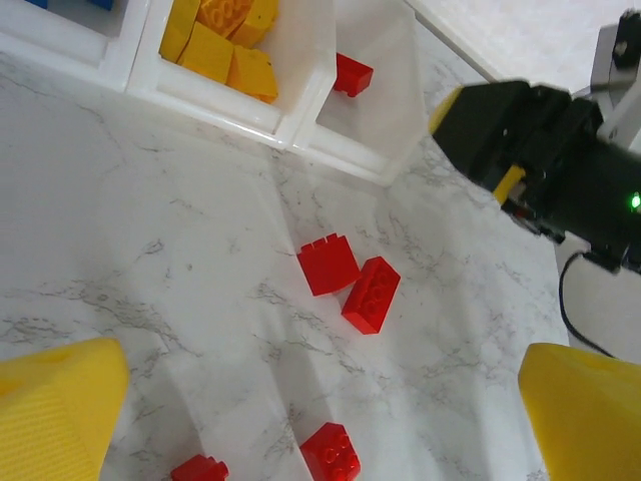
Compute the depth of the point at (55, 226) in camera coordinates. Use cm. 22.9
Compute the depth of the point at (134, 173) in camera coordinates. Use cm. 26.5
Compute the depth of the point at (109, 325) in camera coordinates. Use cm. 23.4
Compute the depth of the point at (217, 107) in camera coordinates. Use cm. 27.5
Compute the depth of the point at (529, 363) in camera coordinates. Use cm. 9.2
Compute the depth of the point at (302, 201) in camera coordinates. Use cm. 35.1
